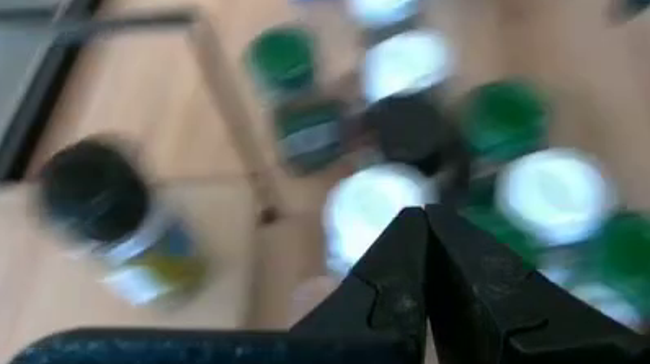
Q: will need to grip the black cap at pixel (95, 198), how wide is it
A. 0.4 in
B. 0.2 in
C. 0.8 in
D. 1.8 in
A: D.
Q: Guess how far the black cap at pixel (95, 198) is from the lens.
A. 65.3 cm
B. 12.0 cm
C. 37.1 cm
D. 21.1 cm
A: D.
